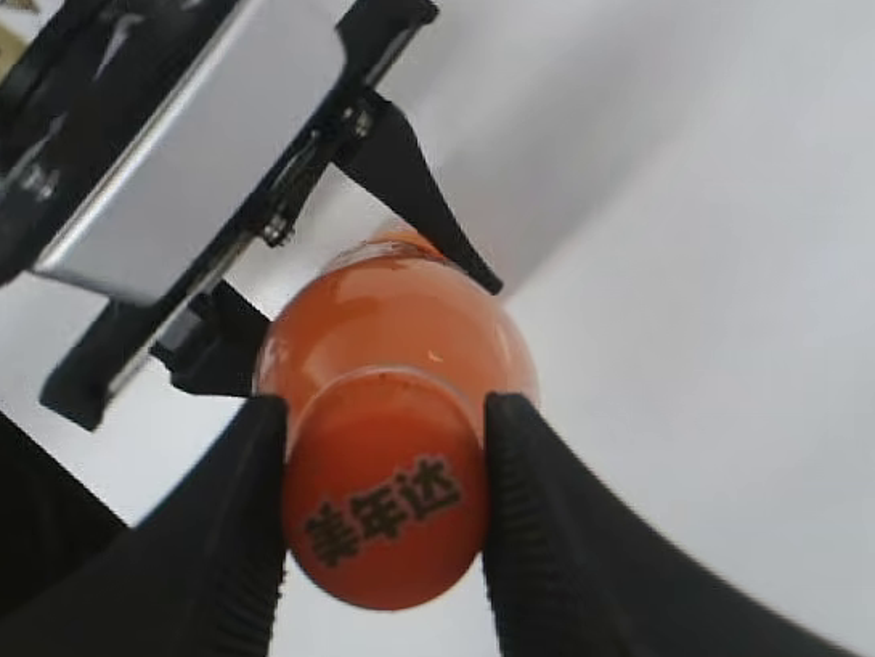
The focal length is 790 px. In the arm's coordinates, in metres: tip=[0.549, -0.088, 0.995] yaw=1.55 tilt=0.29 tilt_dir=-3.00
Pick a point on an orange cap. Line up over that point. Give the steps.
Orange cap: pixel (384, 490)
Spot straight below the gripper: (387, 457)
Gap right in the image ≈ 0.000 m
Gap up in the image ≈ 0.000 m
Image right, in the arm's axes = (cos(yaw), sin(yaw)) = (cos(1.55), sin(1.55)) = (0.021, 1.000)
Image up, in the arm's axes = (-sin(yaw), cos(yaw)) = (-1.000, 0.021)
Move = gap right × image right + gap up × image up = 0.000 × (0.021, 1.000) + 0.000 × (-1.000, 0.021) = (0.000, 0.000) m
New position = tip + move = (0.549, -0.088) + (0.000, 0.000) = (0.549, -0.088) m
Length of the move = √(0.000² + 0.000²) = 0.000 m
Lined up before the move (within 0.02 m)? 0.000 < 0.02, so yes
